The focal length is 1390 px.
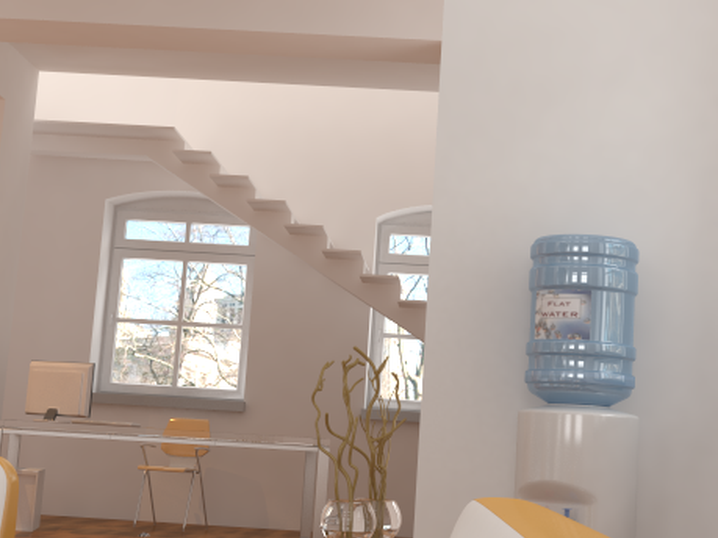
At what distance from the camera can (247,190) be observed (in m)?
11.0

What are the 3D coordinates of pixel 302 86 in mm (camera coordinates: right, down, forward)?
(-479, -1556, 11802)

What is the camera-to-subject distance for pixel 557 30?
5189 mm

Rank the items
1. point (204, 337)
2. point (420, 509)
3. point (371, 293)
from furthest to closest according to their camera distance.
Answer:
point (204, 337), point (371, 293), point (420, 509)

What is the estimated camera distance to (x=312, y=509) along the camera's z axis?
34.2 ft

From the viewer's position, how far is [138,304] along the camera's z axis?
1379 cm

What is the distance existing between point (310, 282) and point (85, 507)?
2579mm

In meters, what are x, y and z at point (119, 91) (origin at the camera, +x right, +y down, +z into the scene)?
(-2.04, -1.52, 11.89)

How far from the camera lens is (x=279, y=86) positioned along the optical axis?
1182cm

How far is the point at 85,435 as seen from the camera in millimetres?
9325

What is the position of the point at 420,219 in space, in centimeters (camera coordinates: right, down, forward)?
(53, -43, 1196)

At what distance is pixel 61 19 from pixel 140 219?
4335mm

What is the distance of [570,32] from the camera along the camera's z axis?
5183 mm

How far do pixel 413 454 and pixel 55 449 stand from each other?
293cm

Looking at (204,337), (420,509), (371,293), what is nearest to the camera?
(420,509)

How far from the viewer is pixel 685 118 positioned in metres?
5.12

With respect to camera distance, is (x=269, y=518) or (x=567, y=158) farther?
(x=269, y=518)

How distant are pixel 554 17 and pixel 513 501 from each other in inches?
110

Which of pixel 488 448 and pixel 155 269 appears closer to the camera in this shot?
pixel 488 448

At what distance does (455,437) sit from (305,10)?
351cm

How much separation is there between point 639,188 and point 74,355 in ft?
24.4

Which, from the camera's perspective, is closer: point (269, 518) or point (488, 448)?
point (488, 448)

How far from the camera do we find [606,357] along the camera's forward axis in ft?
15.1
